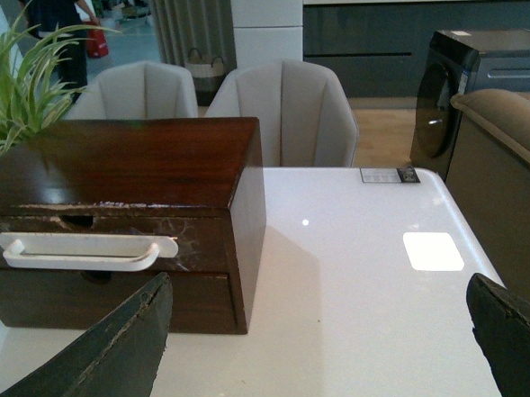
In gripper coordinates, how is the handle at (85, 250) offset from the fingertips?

23.4 centimeters left / 17.3 centimeters down / 24.2 centimeters forward

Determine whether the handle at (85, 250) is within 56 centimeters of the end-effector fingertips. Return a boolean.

true

